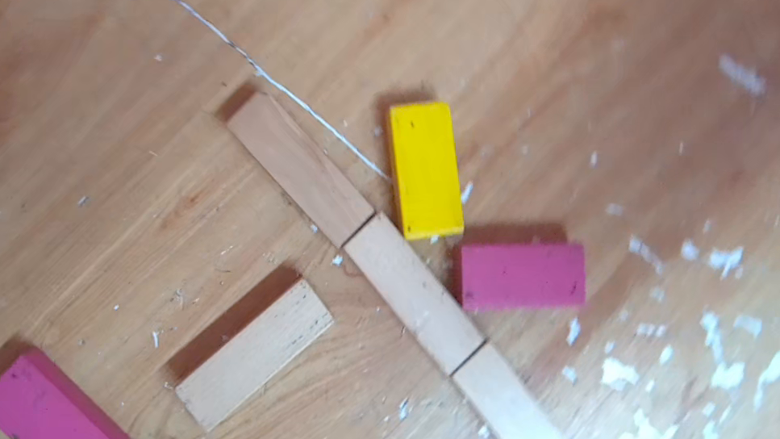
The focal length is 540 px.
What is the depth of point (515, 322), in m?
0.270
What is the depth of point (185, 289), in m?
0.259
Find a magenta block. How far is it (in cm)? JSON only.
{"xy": [36, 406], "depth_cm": 23.8}
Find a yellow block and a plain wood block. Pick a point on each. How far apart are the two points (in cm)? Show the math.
Yellow block: pixel (419, 123), depth: about 25.5 cm
Plain wood block: pixel (289, 325), depth: about 24.7 cm
Offset across the image: about 10.6 cm
Depth offset = 25.5 - 24.7 = 0.8 cm
Distance = sqrt(offset across the image^2 + depth offset^2) = sqrt(10.6^2 + 0.8^2) = 10.6 cm
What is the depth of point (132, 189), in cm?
25.8
